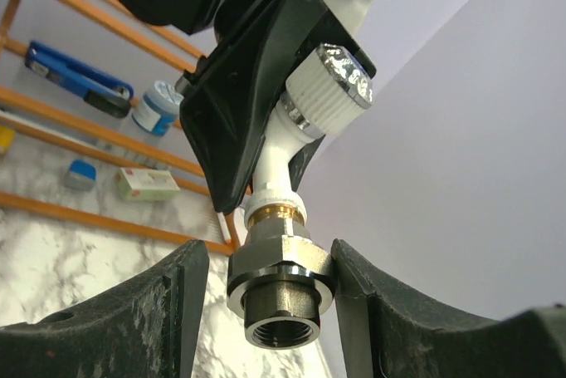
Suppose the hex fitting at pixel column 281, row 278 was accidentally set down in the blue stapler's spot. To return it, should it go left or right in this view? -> right
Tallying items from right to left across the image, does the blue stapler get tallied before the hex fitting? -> no
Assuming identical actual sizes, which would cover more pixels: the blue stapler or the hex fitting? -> the hex fitting
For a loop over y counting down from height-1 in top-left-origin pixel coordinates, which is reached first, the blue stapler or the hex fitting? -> the hex fitting
